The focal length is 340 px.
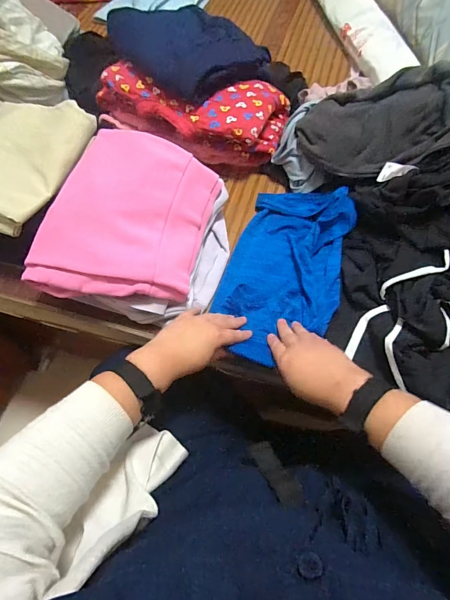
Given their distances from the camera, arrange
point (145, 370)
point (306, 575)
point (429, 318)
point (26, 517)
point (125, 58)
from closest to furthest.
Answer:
point (306, 575) → point (26, 517) → point (145, 370) → point (429, 318) → point (125, 58)

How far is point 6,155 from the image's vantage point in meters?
0.57

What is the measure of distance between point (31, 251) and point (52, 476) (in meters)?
0.34

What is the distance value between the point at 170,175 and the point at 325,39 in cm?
71.5

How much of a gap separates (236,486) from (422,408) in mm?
220

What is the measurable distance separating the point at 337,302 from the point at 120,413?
1.151 ft

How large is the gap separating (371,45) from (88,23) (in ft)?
2.71

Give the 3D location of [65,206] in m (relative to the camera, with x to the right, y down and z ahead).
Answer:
(-0.240, -0.141, 0.511)

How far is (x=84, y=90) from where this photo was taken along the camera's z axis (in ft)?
2.90

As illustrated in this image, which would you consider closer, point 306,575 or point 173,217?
point 306,575

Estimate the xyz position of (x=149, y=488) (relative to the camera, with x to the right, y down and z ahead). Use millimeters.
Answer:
(-92, 227, 404)

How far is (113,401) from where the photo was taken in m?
0.36

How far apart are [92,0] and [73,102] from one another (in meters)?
0.75

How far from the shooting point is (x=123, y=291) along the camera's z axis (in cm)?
50.3

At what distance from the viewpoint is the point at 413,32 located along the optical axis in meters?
0.82

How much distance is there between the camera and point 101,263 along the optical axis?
0.49 m

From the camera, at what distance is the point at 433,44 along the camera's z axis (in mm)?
783

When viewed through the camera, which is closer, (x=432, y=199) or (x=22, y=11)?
(x=432, y=199)

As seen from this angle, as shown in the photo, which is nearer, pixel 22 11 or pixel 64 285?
pixel 64 285

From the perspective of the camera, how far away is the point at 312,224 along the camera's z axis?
0.61 meters

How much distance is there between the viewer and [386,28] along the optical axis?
2.702ft

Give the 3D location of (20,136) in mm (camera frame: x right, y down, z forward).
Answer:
(-359, -286, 596)

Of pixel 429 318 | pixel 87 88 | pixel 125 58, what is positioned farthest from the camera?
pixel 87 88
